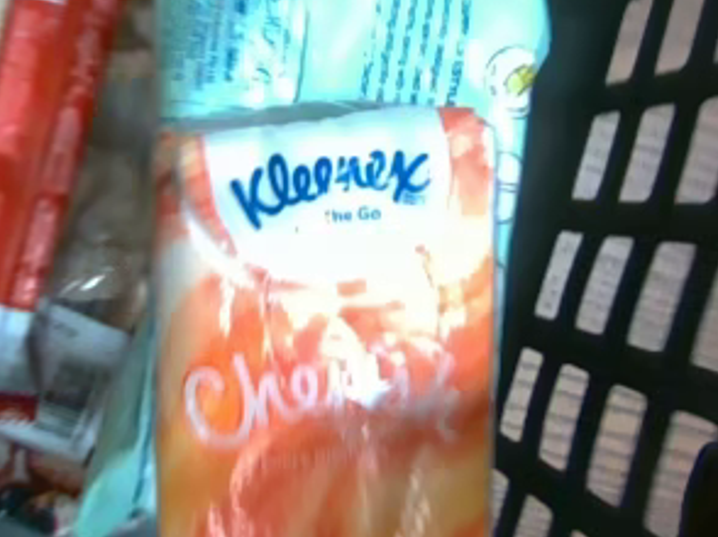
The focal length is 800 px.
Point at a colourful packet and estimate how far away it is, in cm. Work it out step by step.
Location: (328, 269)
Edges: (159, 350), (494, 350)
Apparent size = 494 - 159 = 335 px
Physical size ~ 5.1 cm
Depth = focal length * physical size / apparent size = 800 * 5.1 / 335 = 12.2 cm
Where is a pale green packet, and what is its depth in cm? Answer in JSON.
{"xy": [323, 8], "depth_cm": 14.0}
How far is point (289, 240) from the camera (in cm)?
11.9
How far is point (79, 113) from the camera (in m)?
0.22
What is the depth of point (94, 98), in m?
0.22
